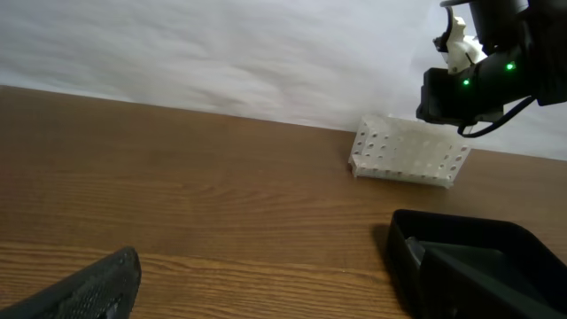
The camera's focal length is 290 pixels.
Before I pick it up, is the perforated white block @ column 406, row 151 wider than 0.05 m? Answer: yes
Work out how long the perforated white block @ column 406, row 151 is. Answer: approximately 18.5 cm
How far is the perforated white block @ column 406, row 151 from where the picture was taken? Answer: approximately 46.8 cm
